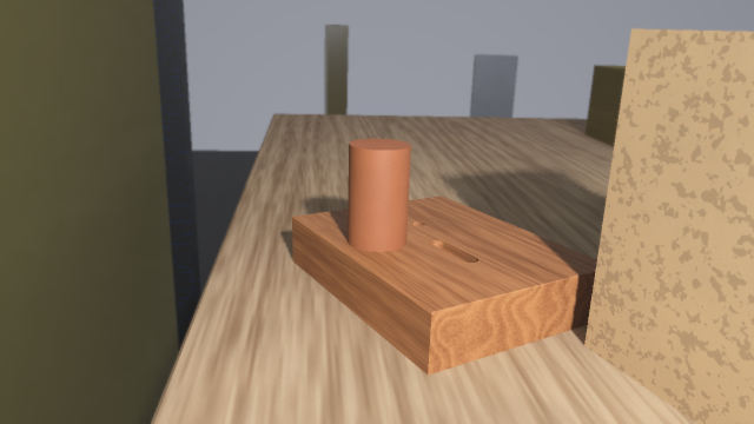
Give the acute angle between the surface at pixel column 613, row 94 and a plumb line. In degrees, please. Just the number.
0
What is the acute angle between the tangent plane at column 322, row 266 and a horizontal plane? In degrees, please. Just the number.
90
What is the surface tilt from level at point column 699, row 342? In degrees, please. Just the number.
90
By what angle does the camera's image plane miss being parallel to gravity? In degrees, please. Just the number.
17
